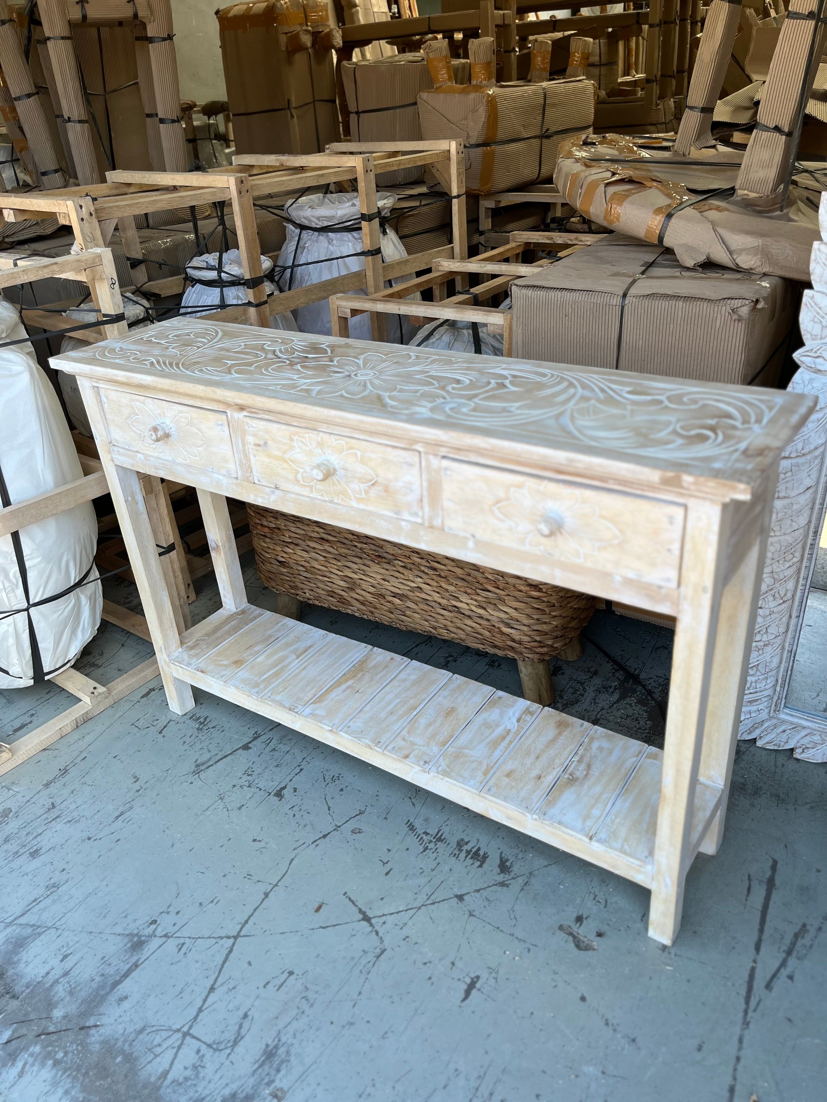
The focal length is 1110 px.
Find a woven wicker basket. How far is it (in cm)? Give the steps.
Position in the image: (416, 587)
Endpoints: (254, 541), (578, 634)
Span in pixels = sqrt((578 - 254)^2 + (634 - 541)^2) = 337 px
Actual span ≈ 78.3 cm
Distance from the camera = focal length * actual span / span in pixels = 1110 * 78.3 / 337 = 257.9 cm
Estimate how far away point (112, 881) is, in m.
2.255
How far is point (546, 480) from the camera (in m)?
1.763
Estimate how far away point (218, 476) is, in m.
2.177
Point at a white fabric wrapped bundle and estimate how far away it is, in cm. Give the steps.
Position in the image: (333, 256)
Endpoints: (319, 195), (354, 338)
Span in pixels = sqrt((354 - 319)^2 + (338 - 195)^2) = 147 px
Actual span ≈ 45.8 cm
Distance from the camera = focal length * actual span / span in pixels = 1110 * 45.8 / 147 = 345.8 cm
